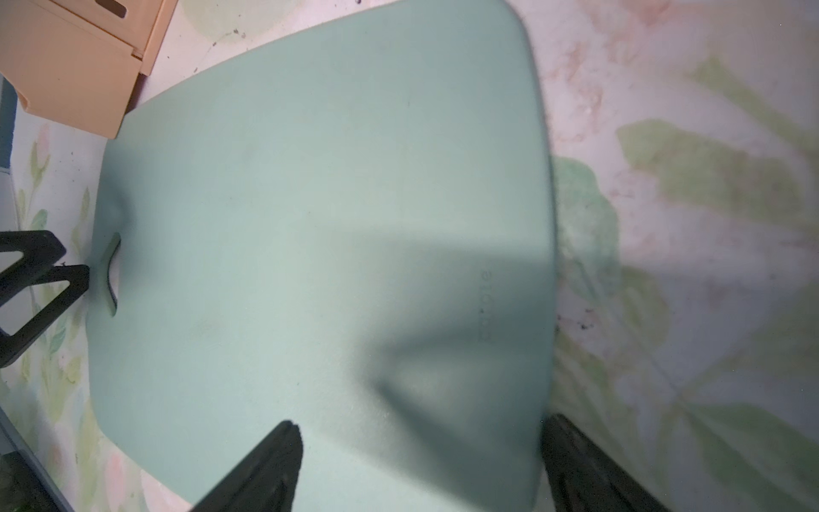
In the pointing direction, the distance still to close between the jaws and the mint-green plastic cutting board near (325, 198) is 0.062 m.
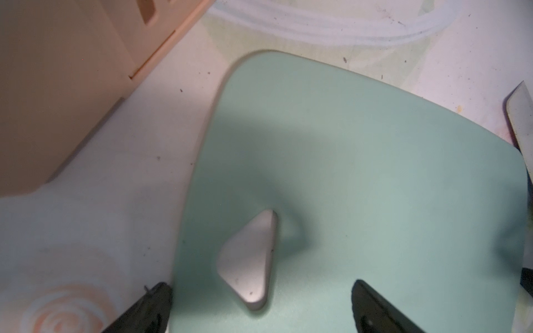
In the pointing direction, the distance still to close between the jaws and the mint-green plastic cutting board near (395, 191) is 0.056 m.
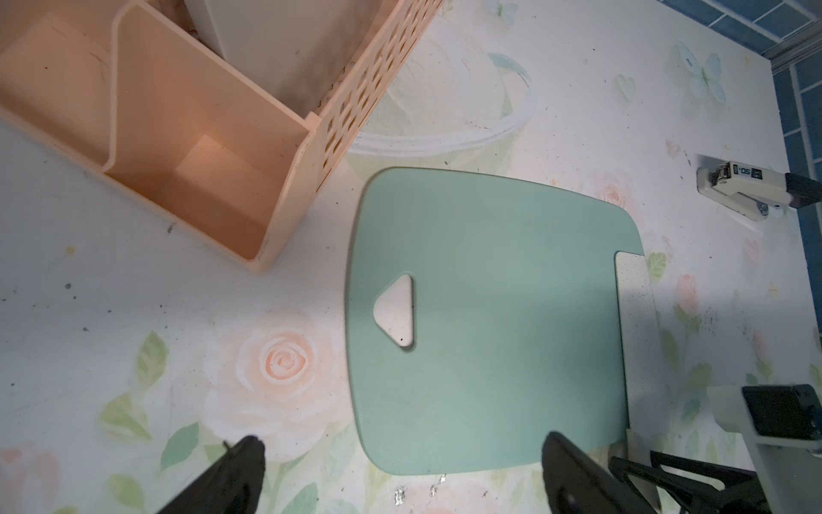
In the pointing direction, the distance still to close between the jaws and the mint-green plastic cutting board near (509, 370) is 0.130 m.
